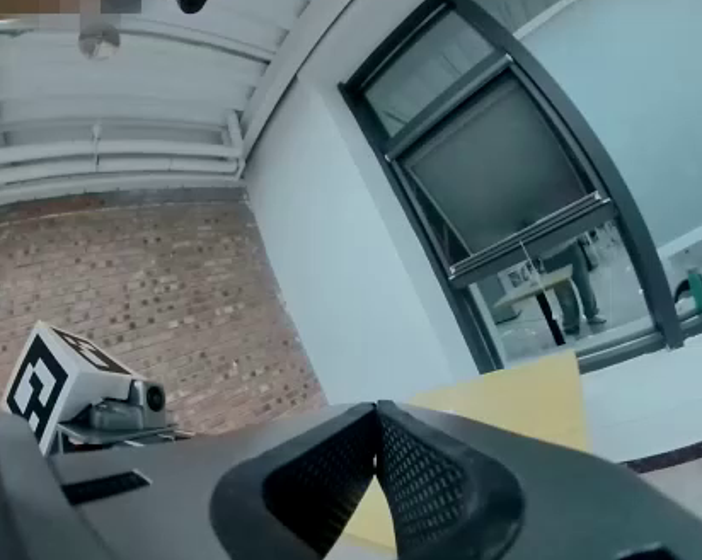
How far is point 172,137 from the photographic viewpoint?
5.288 feet

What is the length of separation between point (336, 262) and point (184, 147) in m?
1.330

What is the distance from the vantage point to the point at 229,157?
181.0 cm

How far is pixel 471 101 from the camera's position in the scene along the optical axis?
1091 mm

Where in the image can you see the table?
(522,402)

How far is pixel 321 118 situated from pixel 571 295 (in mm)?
2544

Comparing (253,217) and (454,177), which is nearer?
(454,177)

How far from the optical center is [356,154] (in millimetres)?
1306

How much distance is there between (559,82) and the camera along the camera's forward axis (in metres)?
0.766

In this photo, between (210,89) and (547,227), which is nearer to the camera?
(547,227)

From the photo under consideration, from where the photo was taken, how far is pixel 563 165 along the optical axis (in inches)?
37.36

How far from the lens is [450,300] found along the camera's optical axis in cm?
128.0

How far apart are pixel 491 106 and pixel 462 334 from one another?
1.217 meters

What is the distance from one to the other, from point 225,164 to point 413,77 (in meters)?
1.506

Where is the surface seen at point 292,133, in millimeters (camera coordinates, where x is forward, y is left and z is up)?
(1582, 408, 978)

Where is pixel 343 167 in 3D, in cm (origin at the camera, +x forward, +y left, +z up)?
(132.0, 4.8, 60.4)

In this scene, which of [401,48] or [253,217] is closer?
[401,48]

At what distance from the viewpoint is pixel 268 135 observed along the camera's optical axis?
1.795 m
